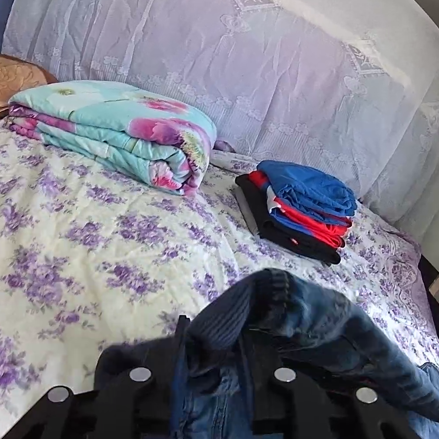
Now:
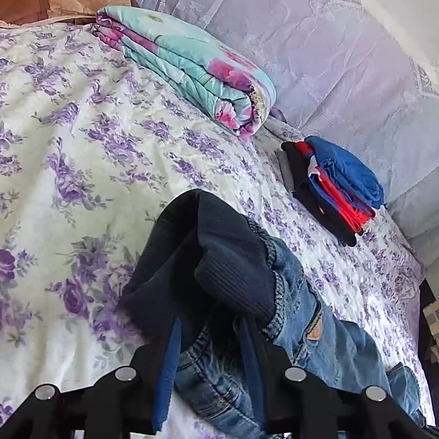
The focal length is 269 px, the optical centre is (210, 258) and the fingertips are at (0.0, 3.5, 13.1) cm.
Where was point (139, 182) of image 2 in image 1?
[71, 327]
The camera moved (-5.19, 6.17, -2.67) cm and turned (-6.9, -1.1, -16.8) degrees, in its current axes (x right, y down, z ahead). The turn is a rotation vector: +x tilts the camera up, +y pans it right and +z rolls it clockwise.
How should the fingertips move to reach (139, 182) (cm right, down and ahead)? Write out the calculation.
Same point in image 1: (71, 327)
Lens distortion: too large to triangulate
Depth ≈ 21.7 cm
Right of the camera ≈ -6.1 cm
Down from the camera ≈ -6.4 cm
Offset = (right, down, depth) - fingertips = (-6.1, -6.4, 21.7) - (0.0, 3.5, 13.1) = (-6.1, -9.9, 8.6) cm
Is that point where the fingertips would close? no
